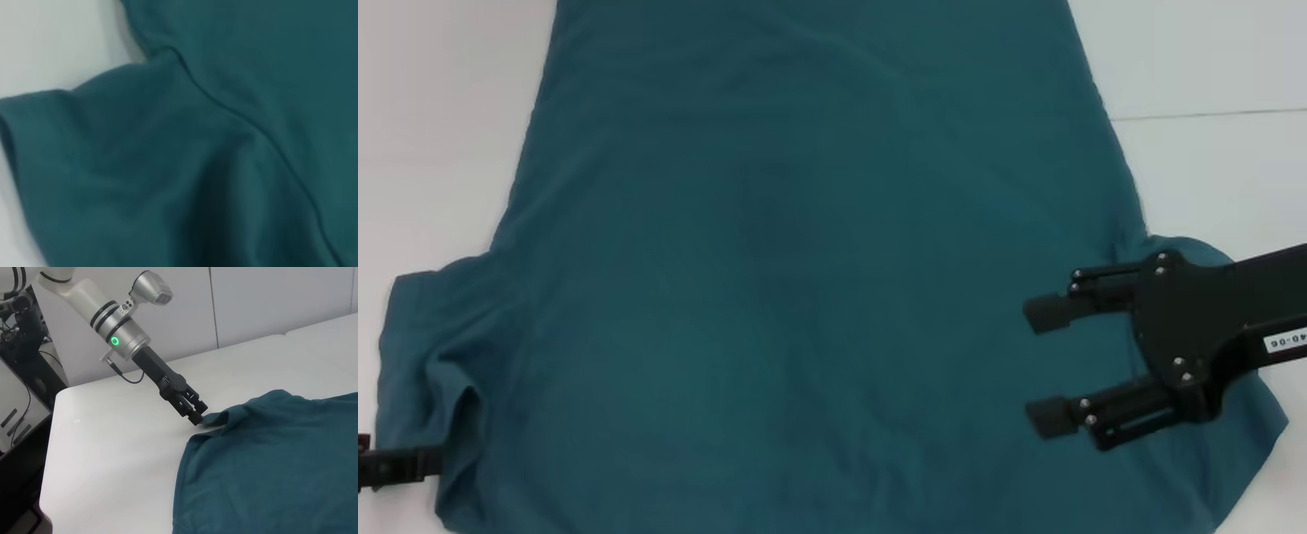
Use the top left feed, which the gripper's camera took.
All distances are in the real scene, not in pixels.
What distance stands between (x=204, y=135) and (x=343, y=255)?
0.244ft

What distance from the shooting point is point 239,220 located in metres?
0.259

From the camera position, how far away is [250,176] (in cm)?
27.8

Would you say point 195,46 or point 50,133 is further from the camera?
point 195,46

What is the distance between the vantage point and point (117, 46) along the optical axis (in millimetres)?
313

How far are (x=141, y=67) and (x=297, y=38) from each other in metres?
0.094

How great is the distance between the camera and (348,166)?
11.89 inches

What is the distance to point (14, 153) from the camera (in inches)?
10.19

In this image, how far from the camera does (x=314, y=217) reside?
0.917 ft

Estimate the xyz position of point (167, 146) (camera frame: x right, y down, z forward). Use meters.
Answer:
(-0.005, 0.005, 0.280)

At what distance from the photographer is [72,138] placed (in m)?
0.269

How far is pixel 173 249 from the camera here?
25.0cm

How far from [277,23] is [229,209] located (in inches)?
5.14

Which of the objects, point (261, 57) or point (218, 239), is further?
point (261, 57)

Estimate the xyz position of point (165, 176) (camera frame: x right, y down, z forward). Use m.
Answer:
(-0.005, 0.017, 0.270)

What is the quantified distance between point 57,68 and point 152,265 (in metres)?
0.097

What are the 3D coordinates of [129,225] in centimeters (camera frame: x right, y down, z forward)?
(-1.8, 3.3, 25.1)

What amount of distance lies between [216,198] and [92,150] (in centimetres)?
5.2

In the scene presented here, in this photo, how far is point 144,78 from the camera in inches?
11.83

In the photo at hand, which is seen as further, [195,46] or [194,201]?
[195,46]

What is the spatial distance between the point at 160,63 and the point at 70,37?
41 mm
